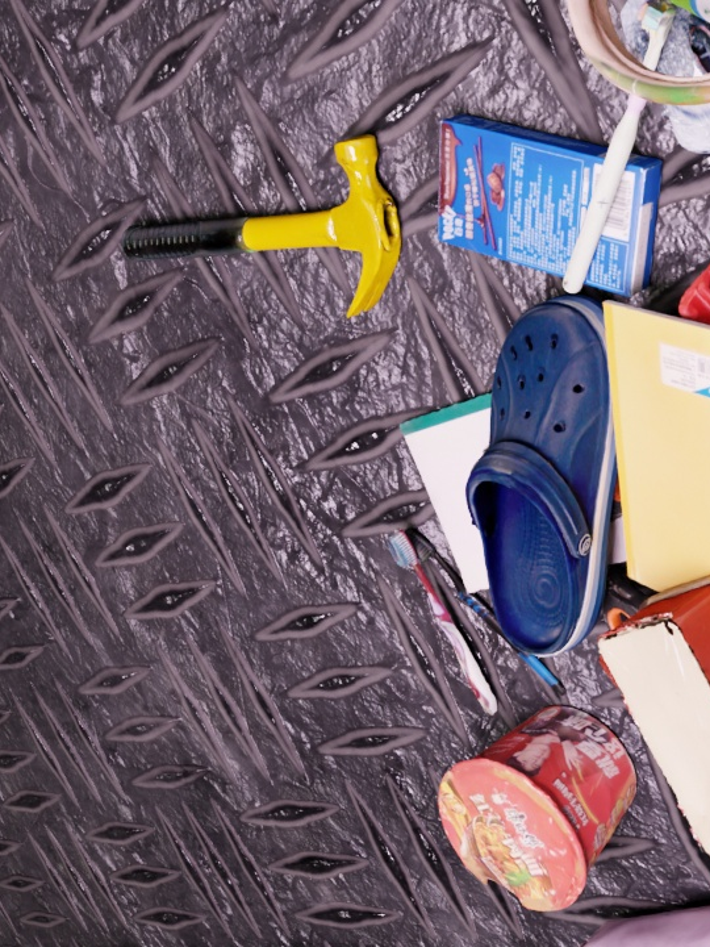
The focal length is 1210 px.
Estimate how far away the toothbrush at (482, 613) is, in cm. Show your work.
Opposite edges: (405, 530), (560, 690)
Physical size across the view ≈ 18.4 cm
Size in pixels = √((560 − 405)² + (690 − 530)²) = 223 px
Distance = focal length × physical size ÷ size in pixels = 1210 × 18.4 ÷ 223 = 99.8 cm
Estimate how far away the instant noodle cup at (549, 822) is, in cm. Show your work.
Opposite edges: (587, 712), (482, 881)
Physical size across the view ≈ 15.9 cm
Size in pixels = √((587 − 482)² + (881 − 712)²) = 199 px
Distance = focal length × physical size ÷ size in pixels = 1210 × 15.9 ÷ 199 = 96.7 cm
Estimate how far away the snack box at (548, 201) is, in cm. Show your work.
Opposite edges: (439, 180), (655, 231)
Physical size across the view ≈ 14.5 cm
Size in pixels = √((655 − 439)² + (231 − 180)²) = 222 px
Distance = focal length × physical size ÷ size in pixels = 1210 × 14.5 ÷ 222 = 79.0 cm
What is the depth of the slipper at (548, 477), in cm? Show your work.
Opposite edges: (539, 304), (539, 658)
Physical size across the view ≈ 23.9 cm
Size in pixels = 658 − 304 = 354 px
Distance = focal length × physical size ÷ size in pixels = 1210 × 23.9 ÷ 354 = 81.7 cm
